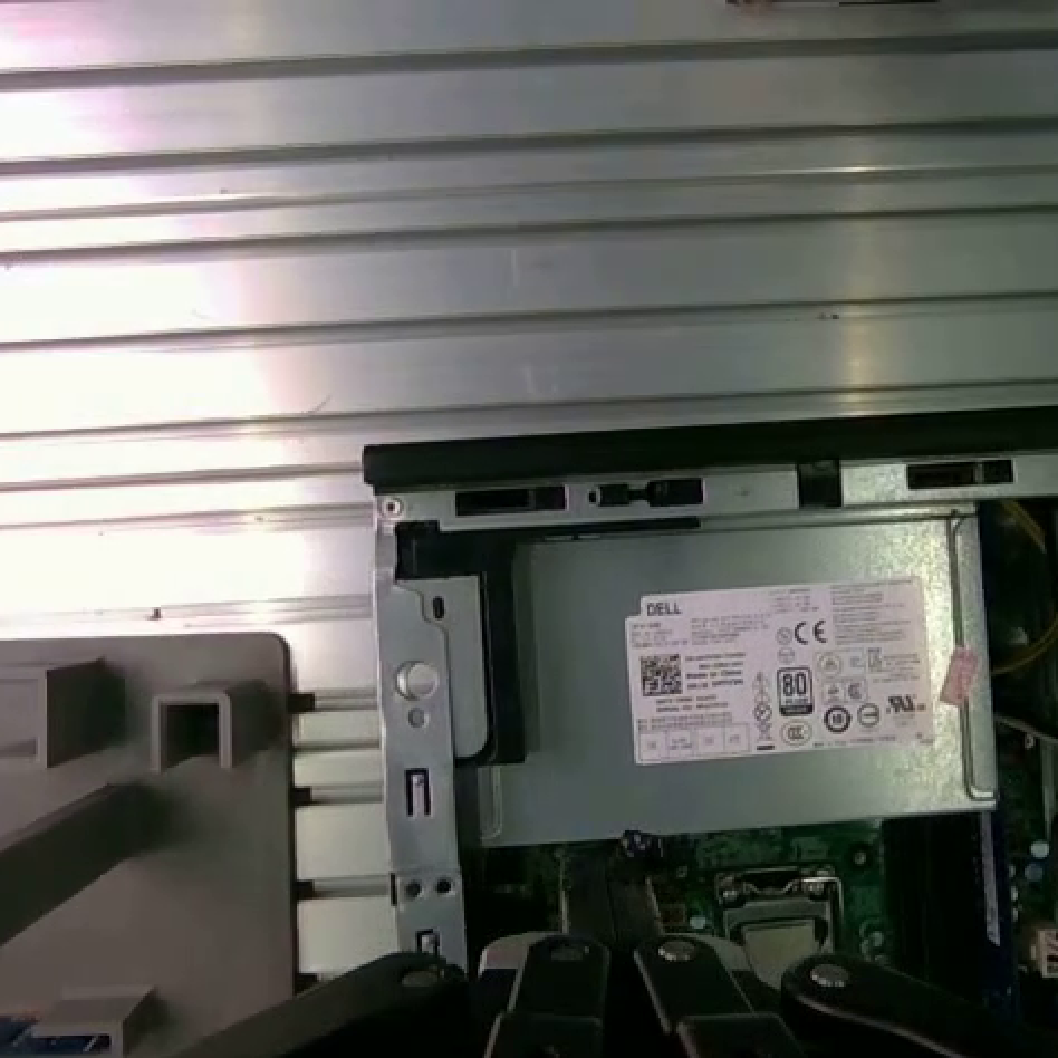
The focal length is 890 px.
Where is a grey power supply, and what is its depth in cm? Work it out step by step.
Location: (733, 672)
Opposite edges: (526, 692), (947, 659)
Size in the image = √((947 - 526)² + (692 - 659)²) = 422 px
Physical size ≈ 10.8 cm
Depth = focal length · physical size / size in the image = 890 · 10.8 / 422 = 22.8 cm
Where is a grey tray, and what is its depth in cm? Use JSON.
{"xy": [65, 782], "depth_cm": 36.8}
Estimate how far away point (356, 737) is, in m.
0.378
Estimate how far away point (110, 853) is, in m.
0.348
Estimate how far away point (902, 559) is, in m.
0.227
